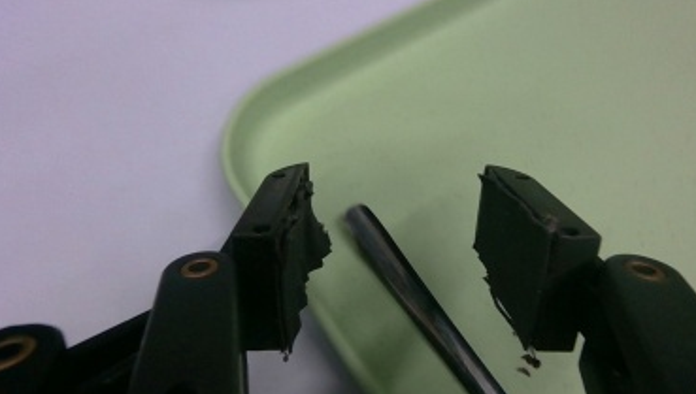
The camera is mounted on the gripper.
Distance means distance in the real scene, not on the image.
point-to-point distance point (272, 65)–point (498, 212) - 11.9 centimetres
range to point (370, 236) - 12.6 centimetres
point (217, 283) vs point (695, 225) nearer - point (217, 283)
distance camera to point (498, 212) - 9.0 centimetres
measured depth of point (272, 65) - 17.0 centimetres
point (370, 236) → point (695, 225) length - 10.6 centimetres
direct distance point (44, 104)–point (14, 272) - 7.0 centimetres
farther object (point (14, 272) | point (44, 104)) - point (44, 104)
